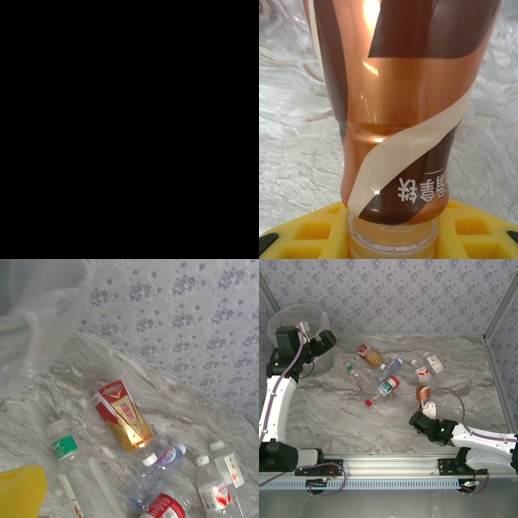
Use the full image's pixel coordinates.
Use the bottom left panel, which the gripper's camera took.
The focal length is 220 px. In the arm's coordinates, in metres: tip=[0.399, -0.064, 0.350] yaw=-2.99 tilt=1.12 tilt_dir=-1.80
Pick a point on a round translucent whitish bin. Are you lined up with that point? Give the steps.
Round translucent whitish bin: at (14, 344)
Spot straight below the gripper: (17, 513)
Gap right in the image ~ -0.069 m
Gap up in the image ~ 0.086 m
Image right, in the arm's axes = (cos(yaw), sin(yaw)) = (cos(-2.99), sin(-2.99)) = (-0.989, -0.151)
Image up, in the arm's axes = (-sin(yaw), cos(yaw)) = (0.151, -0.989)
Move = gap right * image right + gap up * image up = -0.069 * (-0.989, -0.151) + 0.086 * (0.151, -0.989) = (0.081, -0.075) m
New position = tip + move = (0.399, -0.064) + (0.081, -0.075) = (0.480, -0.139) m
Distance to move = sqrt(0.081**2 + (-0.075)**2) = 0.110 m
Lined up (within 0.02 m)? 0.110 >= 0.02, so no
